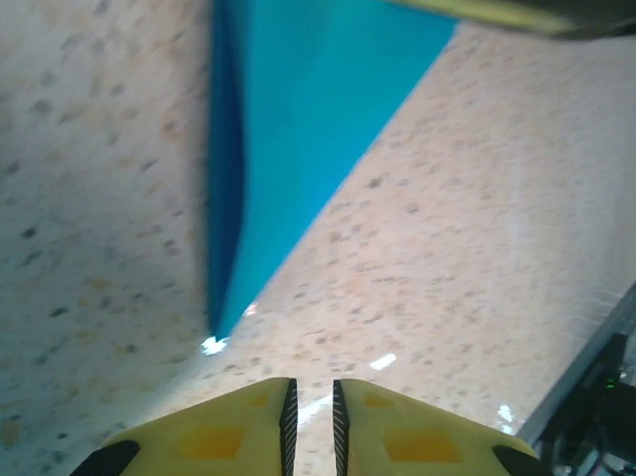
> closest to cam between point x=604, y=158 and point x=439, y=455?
point x=439, y=455
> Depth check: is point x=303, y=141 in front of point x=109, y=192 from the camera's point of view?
No.
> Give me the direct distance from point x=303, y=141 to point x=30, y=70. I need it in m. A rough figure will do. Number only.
0.06
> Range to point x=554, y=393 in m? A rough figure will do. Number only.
0.32
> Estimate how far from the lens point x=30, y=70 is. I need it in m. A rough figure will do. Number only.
0.07
